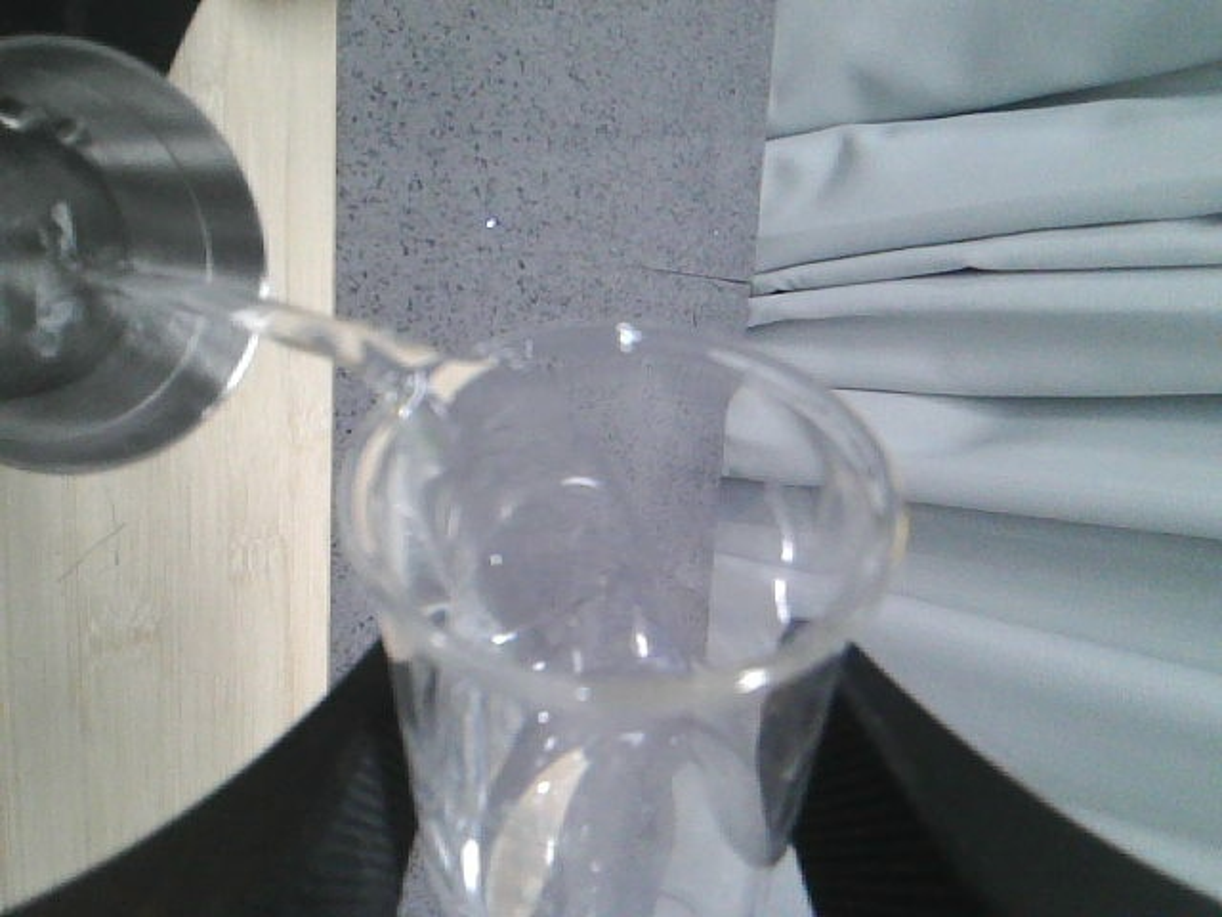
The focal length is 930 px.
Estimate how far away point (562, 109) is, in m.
0.392
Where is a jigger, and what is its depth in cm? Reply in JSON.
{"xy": [94, 247], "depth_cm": 12.5}
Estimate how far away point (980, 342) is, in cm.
48.7
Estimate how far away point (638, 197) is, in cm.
44.7
